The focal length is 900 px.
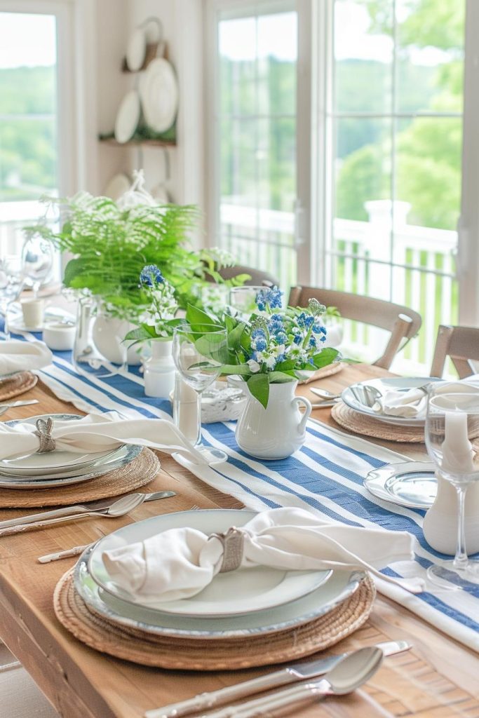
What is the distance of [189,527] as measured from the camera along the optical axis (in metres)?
1.02

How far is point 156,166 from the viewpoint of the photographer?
14.8 feet

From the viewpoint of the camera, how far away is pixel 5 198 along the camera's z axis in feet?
15.9

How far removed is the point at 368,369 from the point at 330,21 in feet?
7.00

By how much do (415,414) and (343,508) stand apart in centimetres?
39

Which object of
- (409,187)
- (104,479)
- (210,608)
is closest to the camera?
(210,608)

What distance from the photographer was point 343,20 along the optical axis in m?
3.52

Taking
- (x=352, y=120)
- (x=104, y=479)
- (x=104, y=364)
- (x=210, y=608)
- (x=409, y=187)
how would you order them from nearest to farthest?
(x=210, y=608)
(x=104, y=479)
(x=104, y=364)
(x=352, y=120)
(x=409, y=187)

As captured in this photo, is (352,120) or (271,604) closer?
(271,604)

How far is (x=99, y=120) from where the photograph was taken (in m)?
4.62

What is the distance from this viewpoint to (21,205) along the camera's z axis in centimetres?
487

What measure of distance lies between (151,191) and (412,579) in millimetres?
3765

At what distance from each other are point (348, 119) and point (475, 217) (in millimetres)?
913

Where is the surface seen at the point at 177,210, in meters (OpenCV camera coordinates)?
(-0.14, -0.32, 1.95)

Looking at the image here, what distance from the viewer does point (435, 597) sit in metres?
0.93

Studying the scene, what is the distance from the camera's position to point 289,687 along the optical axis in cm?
77

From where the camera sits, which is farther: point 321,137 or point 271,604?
point 321,137

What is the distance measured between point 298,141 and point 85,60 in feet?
4.64

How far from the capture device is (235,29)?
403cm

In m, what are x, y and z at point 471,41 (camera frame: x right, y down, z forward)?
(0.73, -1.00, 2.83)

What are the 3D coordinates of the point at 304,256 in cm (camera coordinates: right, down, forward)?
(27, -43, 382)

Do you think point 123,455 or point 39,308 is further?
point 39,308

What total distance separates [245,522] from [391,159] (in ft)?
8.52
